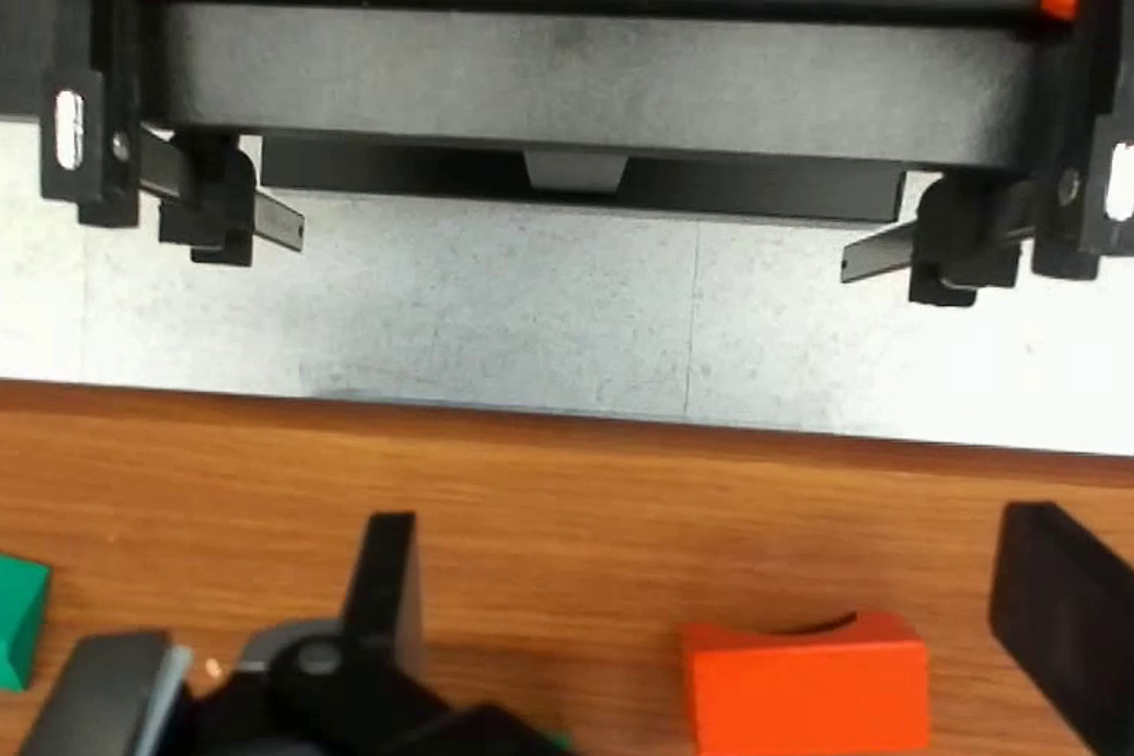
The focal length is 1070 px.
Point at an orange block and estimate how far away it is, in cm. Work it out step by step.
Location: (812, 692)
Endpoints: (686, 695), (927, 678)
Apparent span = sqrt((927 - 686)^2 + (695 - 678)^2) = 242 px
True span ≈ 6.5 cm
Distance from the camera = focal length * true span / apparent span = 1070 * 6.5 / 242 = 28.7 cm
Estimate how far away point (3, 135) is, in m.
1.096
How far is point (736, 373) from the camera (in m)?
1.099
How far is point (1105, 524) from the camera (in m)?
0.310
